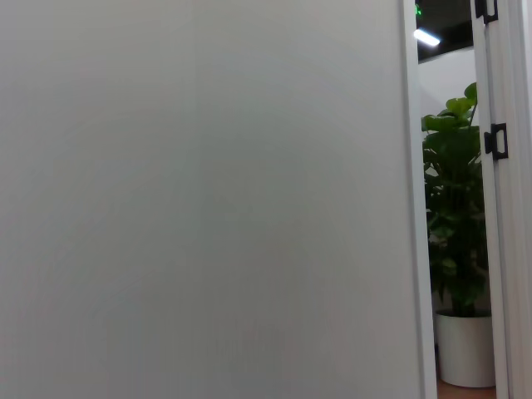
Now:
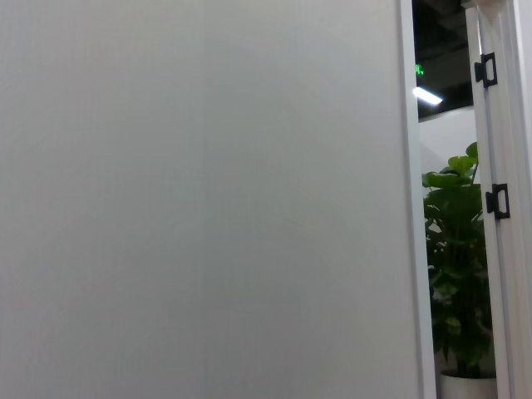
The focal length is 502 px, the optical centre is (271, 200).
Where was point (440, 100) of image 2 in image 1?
[438, 41]
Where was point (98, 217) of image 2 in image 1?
[91, 160]
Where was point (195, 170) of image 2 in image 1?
[189, 112]
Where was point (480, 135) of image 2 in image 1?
[479, 75]
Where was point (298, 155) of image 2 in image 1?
[295, 95]
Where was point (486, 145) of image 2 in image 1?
[486, 85]
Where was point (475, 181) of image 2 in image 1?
[472, 123]
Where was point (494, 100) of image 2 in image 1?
[494, 37]
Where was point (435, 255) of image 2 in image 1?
[432, 199]
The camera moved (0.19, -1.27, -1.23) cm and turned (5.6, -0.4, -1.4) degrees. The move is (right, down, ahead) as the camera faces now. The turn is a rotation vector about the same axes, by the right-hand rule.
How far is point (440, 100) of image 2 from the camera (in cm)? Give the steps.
Match in image 1: (438, 41)
Lens distortion: small
Without the rotation = (438, 41) rotated by (-5.6, 0.4, 1.4) degrees = (441, 97)
Disparity in y = 97 - 100 = -3 px, too small to triangulate
Depth by eye ≈ 406.3 cm
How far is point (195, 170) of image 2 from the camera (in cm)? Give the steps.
Match in image 1: (189, 112)
Lens distortion: small
Without the rotation = (189, 112) rotated by (-5.6, 0.4, 1.4) degrees = (195, 160)
Disparity in y = 160 - 170 = -10 px
Pixels from centre = 160 - 200 = -40 px
Depth = (focal length * move down - pixels from centre * move ahead) / disparity = (502 * (-1.27) - (-40) * (-1.23)) / (-10) = (-637.54 - 49.2) / (-10) = -686.74 / (-10) = 68.7 cm
